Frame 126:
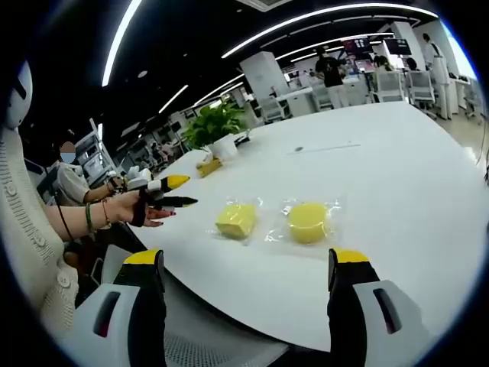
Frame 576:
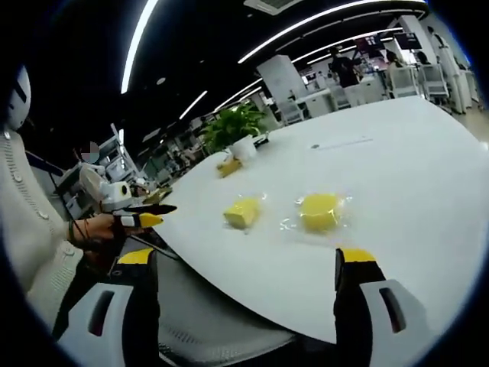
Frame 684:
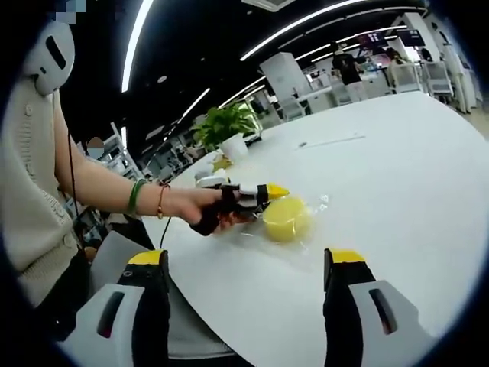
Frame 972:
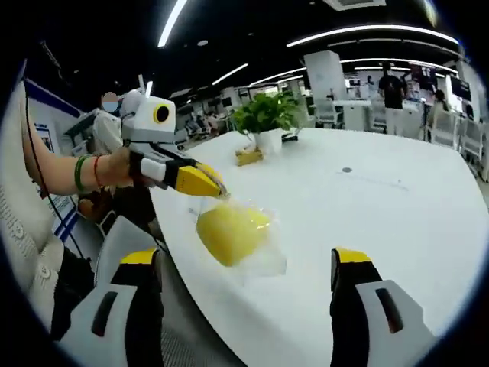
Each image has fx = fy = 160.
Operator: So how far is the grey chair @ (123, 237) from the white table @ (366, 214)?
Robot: Best guess: 588 mm.
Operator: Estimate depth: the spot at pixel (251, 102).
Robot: The spot at pixel (251, 102) sits about 735 mm away.
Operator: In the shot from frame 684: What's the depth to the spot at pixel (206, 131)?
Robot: Estimated at 855 mm.
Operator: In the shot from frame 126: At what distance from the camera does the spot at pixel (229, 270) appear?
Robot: Looks like 297 mm.
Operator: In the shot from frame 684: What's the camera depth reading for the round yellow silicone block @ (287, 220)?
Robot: The camera is 233 mm from the round yellow silicone block @ (287, 220).
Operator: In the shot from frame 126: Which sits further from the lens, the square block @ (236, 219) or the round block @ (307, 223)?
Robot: The square block is farther.
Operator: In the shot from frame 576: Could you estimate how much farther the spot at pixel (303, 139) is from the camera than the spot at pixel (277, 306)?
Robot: It's 607 mm farther away.
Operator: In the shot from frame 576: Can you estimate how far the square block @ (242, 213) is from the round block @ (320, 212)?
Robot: 193 mm
